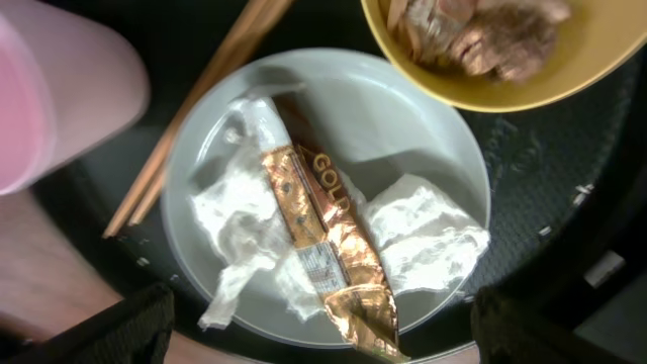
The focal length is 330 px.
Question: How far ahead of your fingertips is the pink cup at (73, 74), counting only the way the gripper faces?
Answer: 6.8 cm

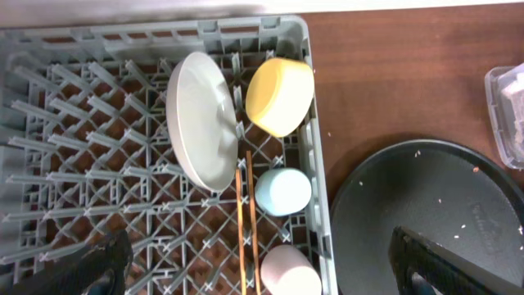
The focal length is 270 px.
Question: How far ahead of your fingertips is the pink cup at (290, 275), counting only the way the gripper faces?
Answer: 15.8 cm

